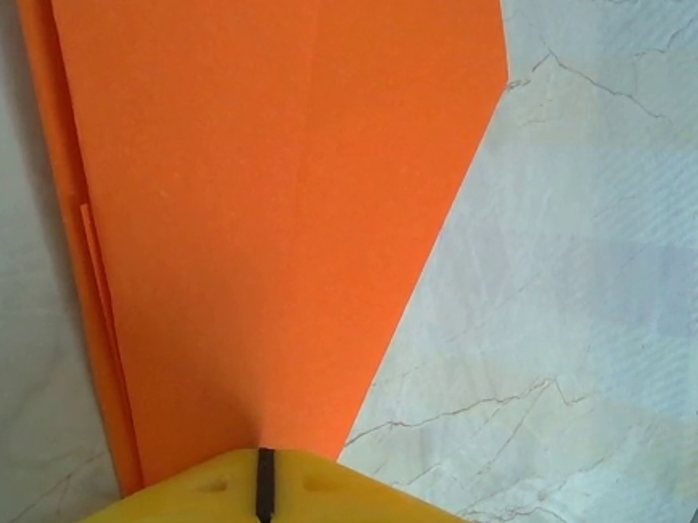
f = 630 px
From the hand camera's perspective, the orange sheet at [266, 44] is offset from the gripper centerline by 6 centimetres up.
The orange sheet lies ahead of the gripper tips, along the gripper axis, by 2 centimetres.
